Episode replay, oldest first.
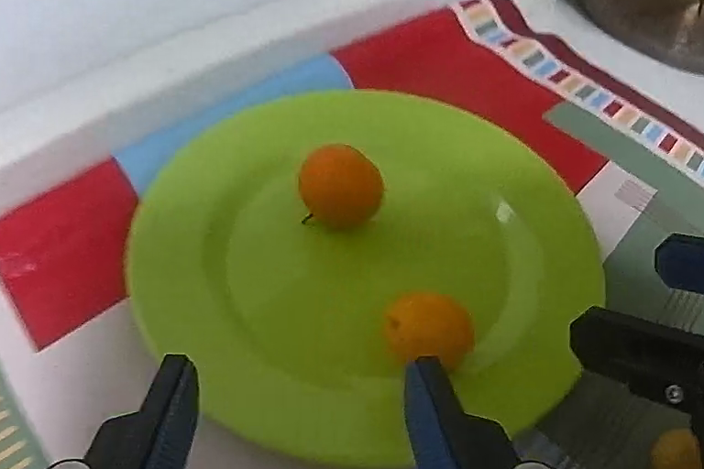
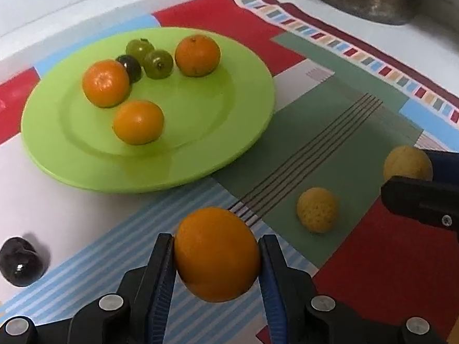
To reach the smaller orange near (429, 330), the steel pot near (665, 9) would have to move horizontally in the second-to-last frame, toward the left.
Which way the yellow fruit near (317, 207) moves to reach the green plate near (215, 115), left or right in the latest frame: left.
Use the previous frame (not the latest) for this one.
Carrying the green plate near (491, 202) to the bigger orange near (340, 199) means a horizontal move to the left in the frame.
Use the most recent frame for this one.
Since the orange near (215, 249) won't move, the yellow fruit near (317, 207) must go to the left in the image to meet it.
